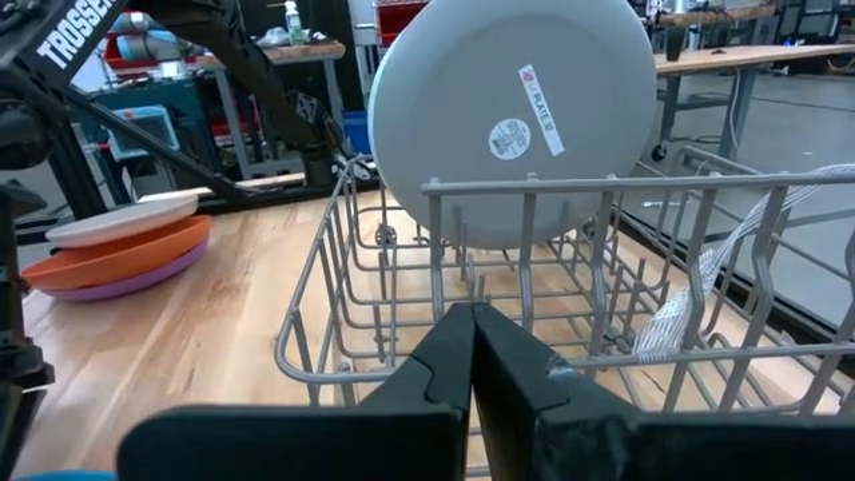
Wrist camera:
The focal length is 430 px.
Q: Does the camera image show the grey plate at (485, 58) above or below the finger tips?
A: above
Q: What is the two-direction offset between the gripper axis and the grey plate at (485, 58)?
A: right 24 mm, up 69 mm
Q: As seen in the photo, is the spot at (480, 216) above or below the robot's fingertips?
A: above
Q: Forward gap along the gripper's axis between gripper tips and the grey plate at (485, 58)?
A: ~194 mm
